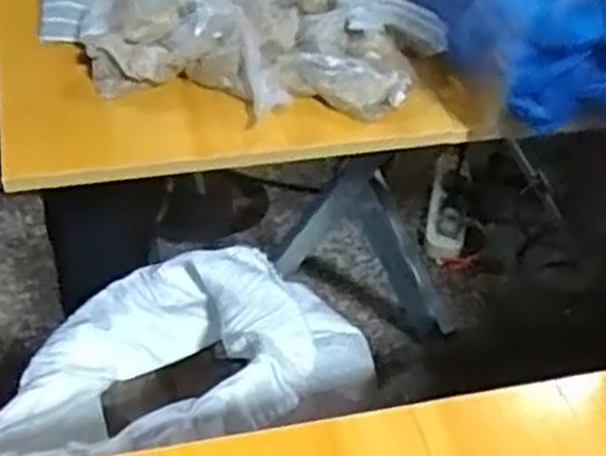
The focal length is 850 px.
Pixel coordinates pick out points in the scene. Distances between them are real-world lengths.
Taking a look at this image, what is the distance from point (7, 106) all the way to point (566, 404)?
16.15 inches

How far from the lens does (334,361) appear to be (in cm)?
82.3

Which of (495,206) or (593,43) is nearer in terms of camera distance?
(593,43)

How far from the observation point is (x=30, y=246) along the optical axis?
1243 millimetres

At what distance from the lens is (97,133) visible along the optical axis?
579mm

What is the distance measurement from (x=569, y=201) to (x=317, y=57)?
868 millimetres

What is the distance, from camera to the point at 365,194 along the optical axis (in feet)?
2.943

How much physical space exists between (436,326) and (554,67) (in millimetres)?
621

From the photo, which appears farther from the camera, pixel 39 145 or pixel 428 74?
pixel 428 74

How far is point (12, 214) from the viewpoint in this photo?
4.237 ft

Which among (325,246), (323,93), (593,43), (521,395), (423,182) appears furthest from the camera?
(423,182)

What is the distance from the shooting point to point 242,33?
1.945 feet

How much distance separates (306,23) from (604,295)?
3.124ft

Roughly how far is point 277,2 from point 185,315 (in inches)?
13.29

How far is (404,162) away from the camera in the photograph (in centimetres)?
141.5

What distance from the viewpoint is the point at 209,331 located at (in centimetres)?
84.2

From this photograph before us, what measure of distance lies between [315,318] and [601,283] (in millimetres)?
699

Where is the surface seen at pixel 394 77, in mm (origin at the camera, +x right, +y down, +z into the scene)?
(66, -109, 614)

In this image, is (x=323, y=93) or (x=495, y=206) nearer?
(x=323, y=93)

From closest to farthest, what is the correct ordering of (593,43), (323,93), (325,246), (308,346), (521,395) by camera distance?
1. (521,395)
2. (593,43)
3. (323,93)
4. (308,346)
5. (325,246)

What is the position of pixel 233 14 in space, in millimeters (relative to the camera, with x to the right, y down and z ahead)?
(-49, -150, 594)

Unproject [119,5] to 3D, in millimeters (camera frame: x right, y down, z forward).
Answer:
(-137, -166, 629)

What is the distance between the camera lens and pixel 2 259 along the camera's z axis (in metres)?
1.219
